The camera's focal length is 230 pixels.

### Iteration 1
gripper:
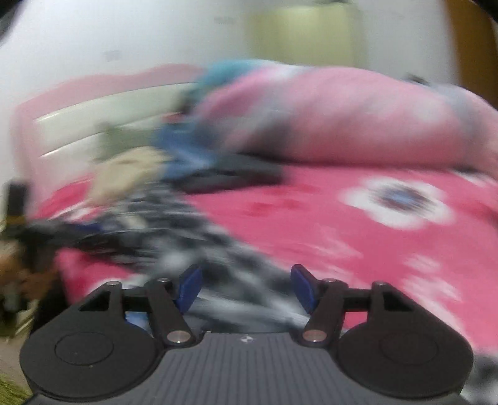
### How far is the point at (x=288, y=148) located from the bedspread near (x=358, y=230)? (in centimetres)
40.3 centimetres.

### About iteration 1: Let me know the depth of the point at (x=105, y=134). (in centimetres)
93.7 centimetres.


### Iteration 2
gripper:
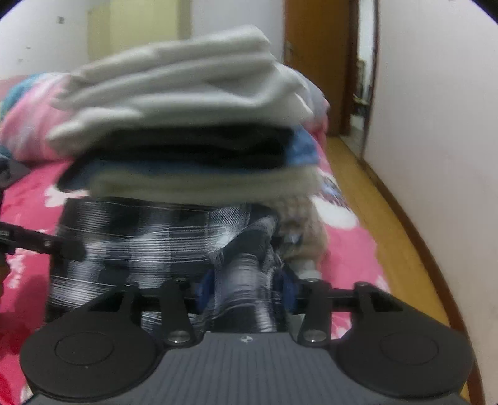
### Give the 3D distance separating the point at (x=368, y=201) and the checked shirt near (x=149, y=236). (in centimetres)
157.6 centimetres.

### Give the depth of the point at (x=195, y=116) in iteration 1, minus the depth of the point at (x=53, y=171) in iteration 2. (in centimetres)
27.6 centimetres.

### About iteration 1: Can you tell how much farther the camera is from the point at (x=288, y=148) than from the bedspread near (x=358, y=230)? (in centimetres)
33.0 centimetres.

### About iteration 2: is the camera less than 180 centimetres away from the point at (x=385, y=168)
Yes.

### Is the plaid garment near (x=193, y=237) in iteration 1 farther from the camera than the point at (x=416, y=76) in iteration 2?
No.

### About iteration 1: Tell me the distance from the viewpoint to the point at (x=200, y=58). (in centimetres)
149.7 centimetres.

